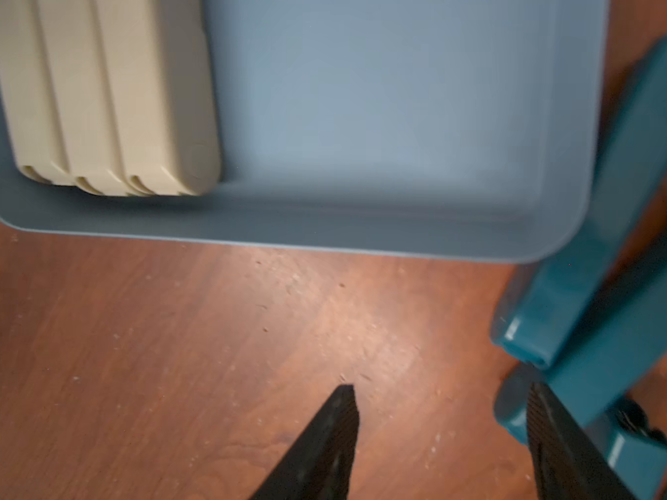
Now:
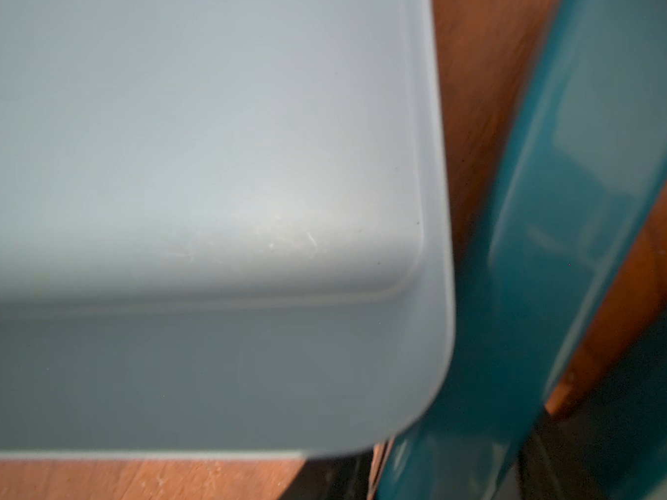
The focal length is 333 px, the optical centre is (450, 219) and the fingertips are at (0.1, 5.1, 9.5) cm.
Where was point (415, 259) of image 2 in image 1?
[530, 202]
